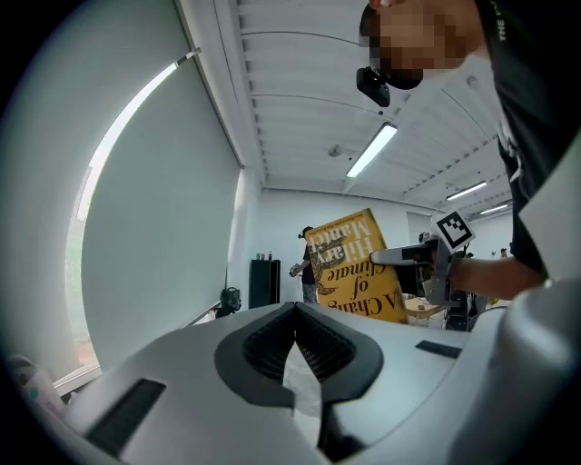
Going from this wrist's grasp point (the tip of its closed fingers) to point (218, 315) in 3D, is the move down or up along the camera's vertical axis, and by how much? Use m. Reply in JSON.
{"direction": "down", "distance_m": 0.793}

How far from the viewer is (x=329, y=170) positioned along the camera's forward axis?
2549 mm

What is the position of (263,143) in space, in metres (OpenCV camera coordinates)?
(-0.456, -1.476, 1.938)

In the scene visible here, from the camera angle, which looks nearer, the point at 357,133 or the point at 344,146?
the point at 357,133

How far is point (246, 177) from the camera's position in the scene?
205.8 centimetres

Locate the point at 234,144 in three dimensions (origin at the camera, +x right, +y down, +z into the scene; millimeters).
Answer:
(-769, -1207, 1565)

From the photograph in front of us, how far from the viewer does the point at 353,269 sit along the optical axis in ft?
0.84

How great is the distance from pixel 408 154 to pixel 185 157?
3.07m

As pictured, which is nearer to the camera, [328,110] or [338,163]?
[328,110]

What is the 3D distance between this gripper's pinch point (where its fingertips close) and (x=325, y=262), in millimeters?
191

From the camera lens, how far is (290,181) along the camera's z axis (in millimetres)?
2986

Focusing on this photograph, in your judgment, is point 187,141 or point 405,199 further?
point 405,199

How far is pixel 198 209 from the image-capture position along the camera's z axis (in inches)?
42.53

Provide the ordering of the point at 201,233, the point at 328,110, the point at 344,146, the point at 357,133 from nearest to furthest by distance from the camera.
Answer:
1. the point at 201,233
2. the point at 328,110
3. the point at 357,133
4. the point at 344,146

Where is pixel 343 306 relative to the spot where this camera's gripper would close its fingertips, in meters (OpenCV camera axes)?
(0.095, 0.091, 0.137)

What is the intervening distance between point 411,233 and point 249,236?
13.436 feet

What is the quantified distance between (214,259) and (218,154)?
117.9 centimetres

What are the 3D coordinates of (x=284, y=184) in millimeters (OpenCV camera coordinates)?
(-169, -1124, 2966)

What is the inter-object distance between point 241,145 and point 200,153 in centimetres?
86.4

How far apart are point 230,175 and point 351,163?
211.3 cm

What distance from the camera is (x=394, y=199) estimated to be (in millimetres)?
3060

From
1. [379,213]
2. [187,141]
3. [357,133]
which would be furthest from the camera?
[379,213]

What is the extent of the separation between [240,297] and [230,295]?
0.19 m

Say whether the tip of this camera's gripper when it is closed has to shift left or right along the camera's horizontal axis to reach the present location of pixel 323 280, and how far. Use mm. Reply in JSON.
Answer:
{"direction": "right", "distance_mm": 59}

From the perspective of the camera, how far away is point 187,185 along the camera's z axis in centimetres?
89.2

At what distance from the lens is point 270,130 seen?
168.7 cm

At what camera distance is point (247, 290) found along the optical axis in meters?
2.07
